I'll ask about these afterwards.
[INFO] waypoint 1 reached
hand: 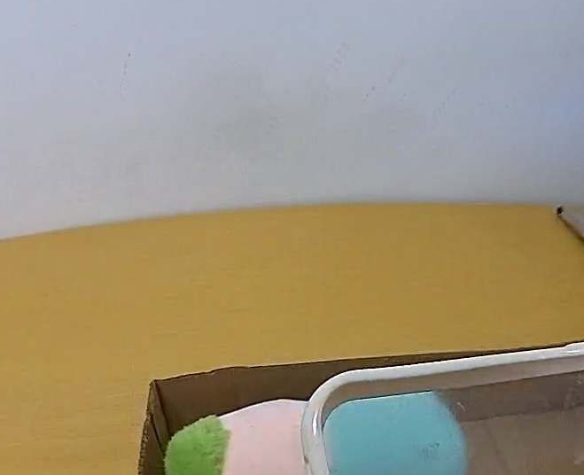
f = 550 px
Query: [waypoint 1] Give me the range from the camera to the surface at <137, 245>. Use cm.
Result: 74.7cm
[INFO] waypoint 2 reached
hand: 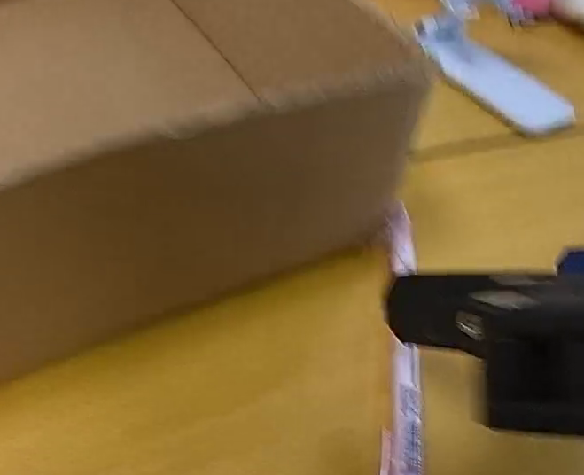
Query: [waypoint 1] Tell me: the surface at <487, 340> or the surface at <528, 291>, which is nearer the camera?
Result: the surface at <487, 340>
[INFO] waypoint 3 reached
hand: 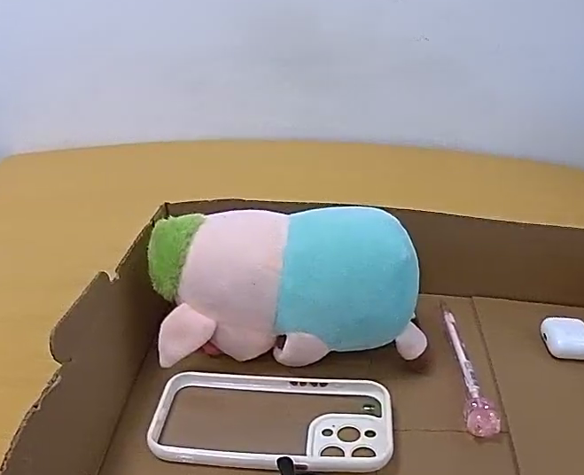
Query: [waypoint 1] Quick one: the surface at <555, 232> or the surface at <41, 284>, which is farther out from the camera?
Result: the surface at <555, 232>
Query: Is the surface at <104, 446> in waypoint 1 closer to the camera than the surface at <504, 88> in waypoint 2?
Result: no
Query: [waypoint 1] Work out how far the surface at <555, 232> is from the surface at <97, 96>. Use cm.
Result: 72.6cm
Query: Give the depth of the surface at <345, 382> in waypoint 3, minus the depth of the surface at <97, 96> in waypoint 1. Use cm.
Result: -39.6cm
